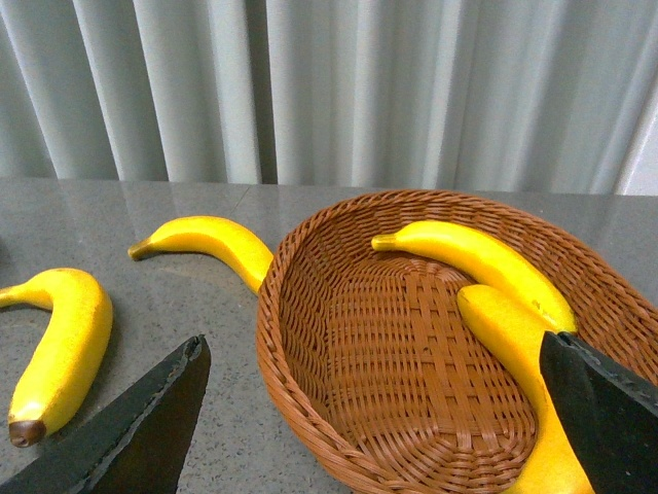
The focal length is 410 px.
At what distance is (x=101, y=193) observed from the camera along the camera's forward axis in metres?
0.60

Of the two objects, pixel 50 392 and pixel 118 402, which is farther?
pixel 50 392

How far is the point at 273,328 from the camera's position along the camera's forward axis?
24.5cm

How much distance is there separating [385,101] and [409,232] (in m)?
0.28

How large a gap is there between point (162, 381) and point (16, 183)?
2.386 feet

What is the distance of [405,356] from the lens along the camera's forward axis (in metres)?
0.30

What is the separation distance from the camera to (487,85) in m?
0.58

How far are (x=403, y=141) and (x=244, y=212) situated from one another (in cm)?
27.5

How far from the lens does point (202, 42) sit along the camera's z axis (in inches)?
23.06

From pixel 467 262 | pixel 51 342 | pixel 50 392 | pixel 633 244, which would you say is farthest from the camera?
pixel 633 244

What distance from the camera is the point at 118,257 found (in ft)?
1.45

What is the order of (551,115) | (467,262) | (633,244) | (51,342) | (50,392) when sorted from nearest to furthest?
(50,392) < (51,342) < (467,262) < (633,244) < (551,115)

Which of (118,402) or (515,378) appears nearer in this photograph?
(118,402)

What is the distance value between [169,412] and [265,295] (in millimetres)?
198

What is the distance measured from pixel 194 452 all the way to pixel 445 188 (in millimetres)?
532

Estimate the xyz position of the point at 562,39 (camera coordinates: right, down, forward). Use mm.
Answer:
(306, -279, 533)

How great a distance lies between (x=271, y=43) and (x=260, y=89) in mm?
68

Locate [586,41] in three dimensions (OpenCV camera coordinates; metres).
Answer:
(0.343, -0.281, 0.542)

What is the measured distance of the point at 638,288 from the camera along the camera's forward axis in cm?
39.5

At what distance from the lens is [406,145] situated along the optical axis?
64.2cm

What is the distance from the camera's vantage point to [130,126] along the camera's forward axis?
2.025 ft

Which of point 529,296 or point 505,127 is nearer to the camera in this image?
point 529,296

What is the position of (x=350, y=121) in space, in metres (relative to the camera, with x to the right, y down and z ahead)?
(0.030, -0.194, 0.609)
